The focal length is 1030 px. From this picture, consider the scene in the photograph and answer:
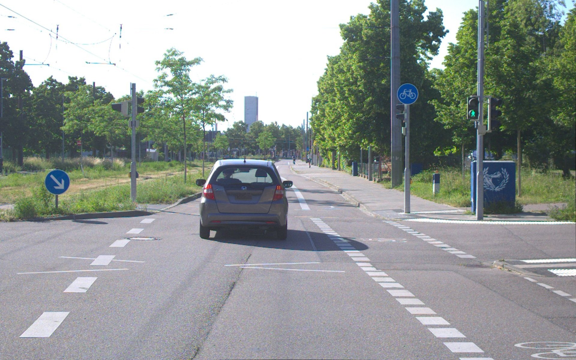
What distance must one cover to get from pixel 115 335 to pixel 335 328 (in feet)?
6.46

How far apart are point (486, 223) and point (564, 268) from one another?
10414 millimetres

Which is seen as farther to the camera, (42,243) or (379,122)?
(379,122)

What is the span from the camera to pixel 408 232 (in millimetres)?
22798

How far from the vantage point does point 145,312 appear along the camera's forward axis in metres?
10.4

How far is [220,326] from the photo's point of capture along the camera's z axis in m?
9.52

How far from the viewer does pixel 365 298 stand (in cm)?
1148

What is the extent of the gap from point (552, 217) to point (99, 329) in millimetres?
18979

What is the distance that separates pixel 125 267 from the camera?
1451 centimetres

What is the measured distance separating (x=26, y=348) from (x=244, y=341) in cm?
179

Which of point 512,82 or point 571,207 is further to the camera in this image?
point 512,82

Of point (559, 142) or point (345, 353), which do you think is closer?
point (345, 353)

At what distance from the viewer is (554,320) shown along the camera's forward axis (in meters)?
9.99

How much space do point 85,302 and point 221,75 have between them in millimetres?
44556

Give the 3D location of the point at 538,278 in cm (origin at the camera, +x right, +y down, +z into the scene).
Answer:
(337, 136, 1368)

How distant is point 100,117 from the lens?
70.4 metres

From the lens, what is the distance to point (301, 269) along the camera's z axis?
48.1ft

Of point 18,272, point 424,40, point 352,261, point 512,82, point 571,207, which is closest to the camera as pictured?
point 18,272

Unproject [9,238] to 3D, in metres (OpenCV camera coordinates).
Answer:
(-5.09, 1.14, 18.88)

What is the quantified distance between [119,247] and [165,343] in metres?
9.44

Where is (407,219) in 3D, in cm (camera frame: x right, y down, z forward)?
(325, 115, 2762)

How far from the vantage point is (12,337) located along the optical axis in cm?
883

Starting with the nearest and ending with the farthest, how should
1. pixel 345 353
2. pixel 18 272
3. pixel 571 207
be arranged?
pixel 345 353 → pixel 18 272 → pixel 571 207
